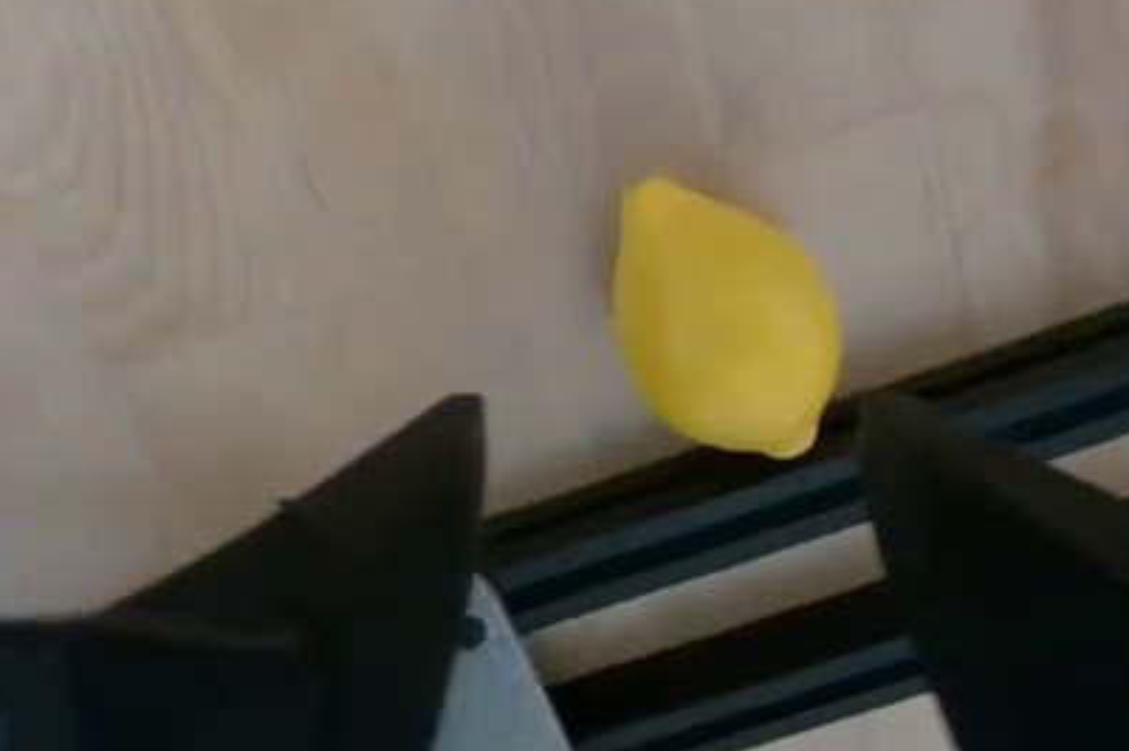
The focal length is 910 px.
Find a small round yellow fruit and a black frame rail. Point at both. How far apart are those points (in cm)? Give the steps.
Small round yellow fruit: pixel (726, 314), depth ≈ 16.6 cm
Black frame rail: pixel (1031, 424), depth ≈ 19.9 cm
Offset across the image ≈ 7.7 cm
Depth offset = 19.9 − 16.6 = 3.3 cm
Total distance = √(offset across the image² + depth offset²) = √(7.7² + 3.3²) = 8.4 cm
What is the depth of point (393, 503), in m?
0.074
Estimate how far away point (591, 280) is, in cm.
19.6
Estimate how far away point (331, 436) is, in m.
0.202
